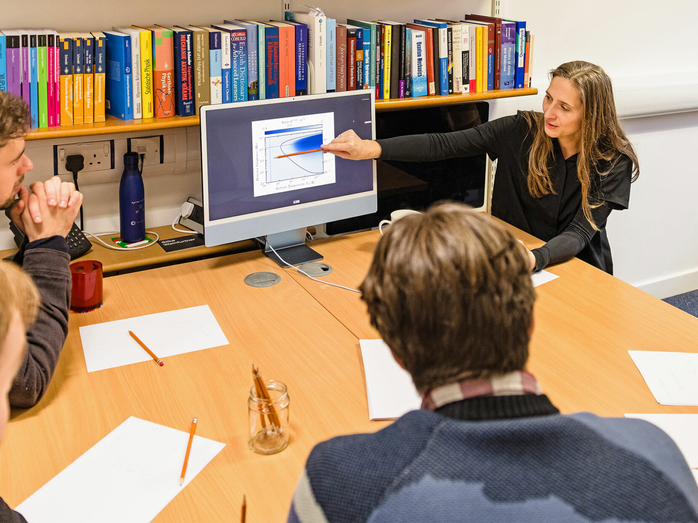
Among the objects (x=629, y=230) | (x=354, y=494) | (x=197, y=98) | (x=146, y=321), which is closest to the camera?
(x=354, y=494)

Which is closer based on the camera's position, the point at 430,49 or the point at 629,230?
the point at 430,49

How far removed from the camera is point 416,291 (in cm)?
80

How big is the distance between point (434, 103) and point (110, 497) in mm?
1693

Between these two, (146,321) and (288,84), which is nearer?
(146,321)

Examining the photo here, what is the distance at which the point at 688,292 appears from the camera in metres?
3.78

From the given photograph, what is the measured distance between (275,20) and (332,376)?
130cm

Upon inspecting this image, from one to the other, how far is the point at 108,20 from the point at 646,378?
1754mm

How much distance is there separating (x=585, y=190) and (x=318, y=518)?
1779mm

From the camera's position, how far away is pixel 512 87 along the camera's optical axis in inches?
105

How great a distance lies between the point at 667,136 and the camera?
3.33 meters

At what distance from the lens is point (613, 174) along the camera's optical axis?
7.55ft

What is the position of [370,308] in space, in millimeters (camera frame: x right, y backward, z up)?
(25, -871, -55)

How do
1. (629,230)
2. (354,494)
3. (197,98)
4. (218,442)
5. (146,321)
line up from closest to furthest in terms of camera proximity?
(354,494) → (218,442) → (146,321) → (197,98) → (629,230)

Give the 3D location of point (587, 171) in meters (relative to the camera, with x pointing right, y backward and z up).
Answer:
(0.74, -2.29, 0.28)

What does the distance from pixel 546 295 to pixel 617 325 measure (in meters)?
0.24

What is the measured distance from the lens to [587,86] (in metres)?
2.22

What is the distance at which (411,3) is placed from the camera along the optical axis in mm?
2599

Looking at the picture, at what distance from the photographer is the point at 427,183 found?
257cm

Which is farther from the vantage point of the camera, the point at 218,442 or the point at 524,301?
the point at 218,442

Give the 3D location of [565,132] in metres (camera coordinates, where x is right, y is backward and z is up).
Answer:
(0.67, -2.30, 0.40)

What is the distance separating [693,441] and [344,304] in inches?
35.6

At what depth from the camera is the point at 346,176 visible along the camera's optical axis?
2.28m
